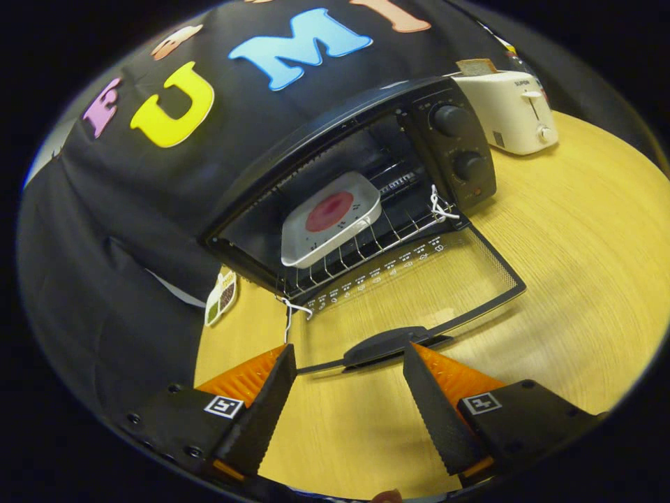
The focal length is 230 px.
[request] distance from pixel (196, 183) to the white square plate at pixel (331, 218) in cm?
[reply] 62.2 centimeters
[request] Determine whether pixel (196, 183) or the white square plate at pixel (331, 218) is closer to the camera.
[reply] the white square plate at pixel (331, 218)
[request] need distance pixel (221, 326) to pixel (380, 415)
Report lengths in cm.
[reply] 43.7 centimeters
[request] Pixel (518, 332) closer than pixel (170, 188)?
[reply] yes
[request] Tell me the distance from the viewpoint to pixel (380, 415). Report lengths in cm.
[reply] 16.5 centimeters
